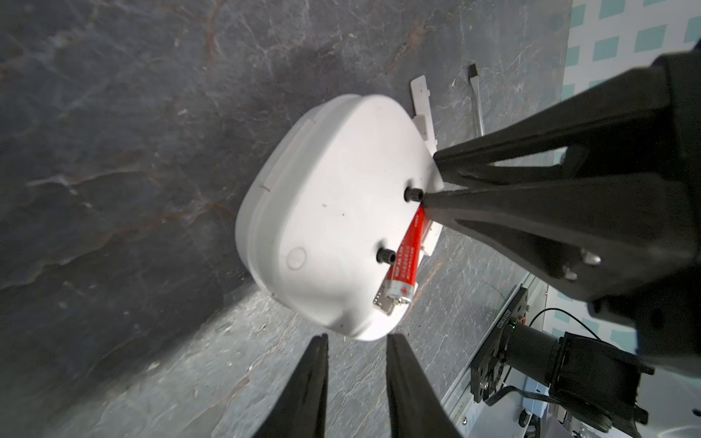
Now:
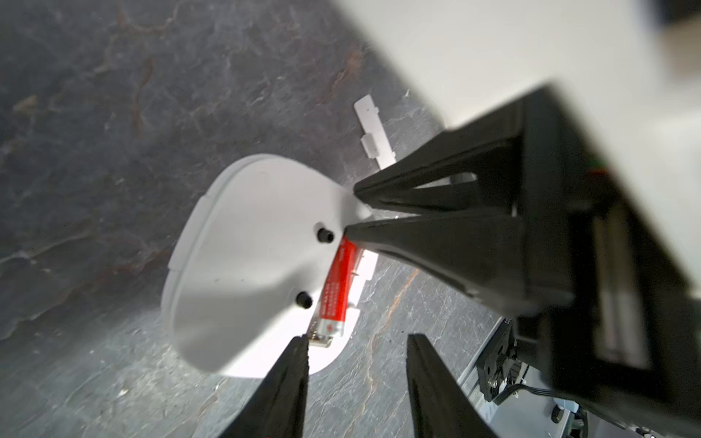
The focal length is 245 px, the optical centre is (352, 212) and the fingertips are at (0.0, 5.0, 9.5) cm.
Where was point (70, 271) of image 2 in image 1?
[114, 211]
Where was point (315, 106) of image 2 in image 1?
[378, 74]
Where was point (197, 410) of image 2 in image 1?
[228, 392]
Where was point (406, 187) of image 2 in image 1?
[496, 159]
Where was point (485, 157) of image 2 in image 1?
[615, 128]
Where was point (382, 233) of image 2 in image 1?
[482, 199]
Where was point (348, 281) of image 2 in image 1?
[418, 250]
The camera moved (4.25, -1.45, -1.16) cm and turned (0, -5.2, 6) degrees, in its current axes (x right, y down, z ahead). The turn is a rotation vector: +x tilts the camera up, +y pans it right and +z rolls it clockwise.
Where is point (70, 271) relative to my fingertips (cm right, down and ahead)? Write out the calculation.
Same point in image 1: (114, 211)
Lens distortion: small
Corrected for the turn = (114, 211) rotated by (0, 5.2, -6) degrees = (155, 233)
Disparity in x = 155 − 70 = 85 px
Pixels from centre = 155 − 352 = -197 px
Depth = (focal length × move right − pixels from centre × move ahead) / disparity = (245 × 4.25 − (-197) × (-1.16)) / 85 = (1041.25 − 228.52) / 85 = 812.73 / 85 = 9.6 cm
Right of the camera ≈ -11.2 cm
Down from the camera ≈ 2.2 cm
Offset = (right, down, depth) − fingertips = (-11.2, 2.2, 9.6) − (0.0, 5.0, 9.5) = (-11.2, -2.8, 0.1) cm
Between the fingers? no
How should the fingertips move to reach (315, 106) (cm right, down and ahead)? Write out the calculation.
Same point in image 1: (378, 74)
Lens distortion: small
Corrected for the turn = (378, 74) rotated by (0, 5.2, -6) degrees = (386, 69)
Disparity in x = 386 − 315 = 71 px
Pixels from centre = 386 − 352 = 34 px
Depth = (focal length × move right − pixels from centre × move ahead) / disparity = (245 × 4.25 − 34 × (-1.16)) / 71 = (1041.25 − (-39.44)) / 71 = 1080.69 / 71 = 15.2 cm
Right of the camera ≈ -2.3 cm
Down from the camera ≈ -6.2 cm
Offset = (right, down, depth) − fingertips = (-2.3, -6.2, 15.2) − (0.0, 5.0, 9.5) = (-2.3, -11.2, 5.7) cm
Between the fingers? no
